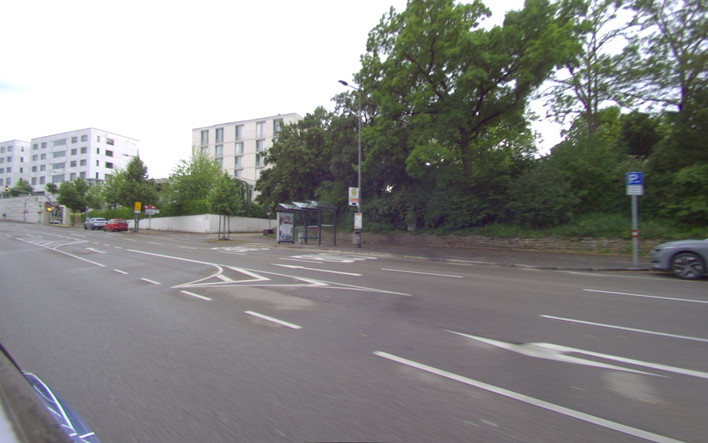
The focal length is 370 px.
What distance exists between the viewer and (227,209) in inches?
1163

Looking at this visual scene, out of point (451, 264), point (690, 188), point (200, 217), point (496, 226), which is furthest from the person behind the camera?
point (200, 217)

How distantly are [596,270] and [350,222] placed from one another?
752 inches

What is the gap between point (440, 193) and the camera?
22.8m

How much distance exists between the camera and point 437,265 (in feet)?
44.6

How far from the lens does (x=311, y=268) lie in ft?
42.4

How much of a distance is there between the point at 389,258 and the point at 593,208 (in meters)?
11.6

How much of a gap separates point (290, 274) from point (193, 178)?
41.3 metres

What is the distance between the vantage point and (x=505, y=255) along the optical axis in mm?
15745

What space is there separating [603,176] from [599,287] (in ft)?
43.7

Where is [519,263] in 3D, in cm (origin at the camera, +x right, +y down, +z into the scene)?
(610, 147, 1309)

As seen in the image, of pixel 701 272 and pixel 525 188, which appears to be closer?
pixel 701 272

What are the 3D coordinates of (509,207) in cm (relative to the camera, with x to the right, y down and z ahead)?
(897, -68, 2049)

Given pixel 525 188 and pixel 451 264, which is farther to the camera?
pixel 525 188

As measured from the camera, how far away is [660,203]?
56.8 feet

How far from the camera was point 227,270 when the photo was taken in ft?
41.5

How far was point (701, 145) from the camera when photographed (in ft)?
52.1

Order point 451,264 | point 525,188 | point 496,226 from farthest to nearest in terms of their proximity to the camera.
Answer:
point 496,226, point 525,188, point 451,264

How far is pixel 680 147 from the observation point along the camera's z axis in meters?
16.7

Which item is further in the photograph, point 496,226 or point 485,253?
point 496,226

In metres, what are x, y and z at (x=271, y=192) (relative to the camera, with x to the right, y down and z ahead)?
(-8.90, -3.15, 42.44)

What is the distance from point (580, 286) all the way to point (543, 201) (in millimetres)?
11151

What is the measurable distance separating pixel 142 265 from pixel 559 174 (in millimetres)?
19802
